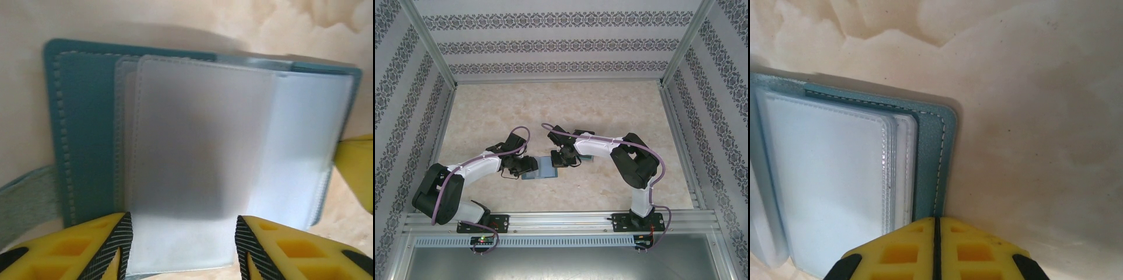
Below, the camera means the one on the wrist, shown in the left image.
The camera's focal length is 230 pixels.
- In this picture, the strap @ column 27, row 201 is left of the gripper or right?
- left
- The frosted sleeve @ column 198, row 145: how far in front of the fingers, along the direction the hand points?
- around 16mm
